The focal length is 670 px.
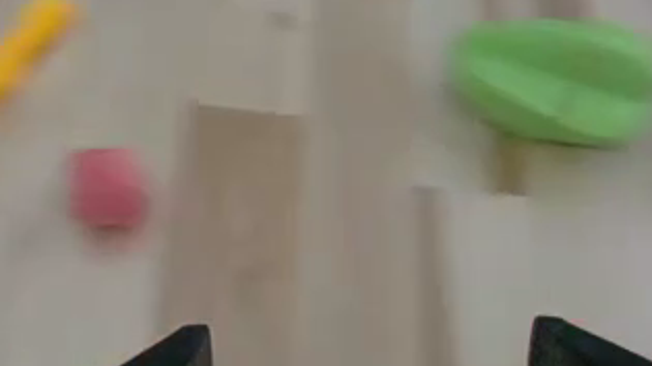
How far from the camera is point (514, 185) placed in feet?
0.89

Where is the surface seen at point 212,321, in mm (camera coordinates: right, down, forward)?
(-39, 47, 224)

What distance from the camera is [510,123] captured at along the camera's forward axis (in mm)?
273

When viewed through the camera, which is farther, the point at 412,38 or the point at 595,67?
the point at 412,38

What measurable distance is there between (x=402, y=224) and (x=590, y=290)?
75 millimetres

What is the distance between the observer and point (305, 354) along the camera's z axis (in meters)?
0.22

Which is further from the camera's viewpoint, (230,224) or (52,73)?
(52,73)

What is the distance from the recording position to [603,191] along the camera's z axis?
0.904 ft

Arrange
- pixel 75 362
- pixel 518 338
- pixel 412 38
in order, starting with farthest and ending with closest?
pixel 412 38 > pixel 518 338 > pixel 75 362

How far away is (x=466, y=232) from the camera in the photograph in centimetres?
25.6

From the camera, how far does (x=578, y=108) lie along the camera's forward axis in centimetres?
25.4

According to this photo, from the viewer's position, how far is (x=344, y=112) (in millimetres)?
277

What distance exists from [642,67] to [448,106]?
74mm

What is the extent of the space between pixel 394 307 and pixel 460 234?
4.1 cm

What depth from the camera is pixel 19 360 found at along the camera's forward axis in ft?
0.68

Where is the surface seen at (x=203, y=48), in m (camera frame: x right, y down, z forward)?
(-0.051, -0.056, 0.283)

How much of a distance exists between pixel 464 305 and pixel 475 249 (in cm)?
2.4

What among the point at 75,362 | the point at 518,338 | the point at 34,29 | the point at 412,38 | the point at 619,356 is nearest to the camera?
the point at 619,356

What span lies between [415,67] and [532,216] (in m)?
0.08

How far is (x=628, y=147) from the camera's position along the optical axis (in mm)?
289

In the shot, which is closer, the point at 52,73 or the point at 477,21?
the point at 52,73

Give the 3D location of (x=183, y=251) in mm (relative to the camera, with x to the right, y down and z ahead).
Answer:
(-51, 24, 236)

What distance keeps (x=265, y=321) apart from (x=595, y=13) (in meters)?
0.22
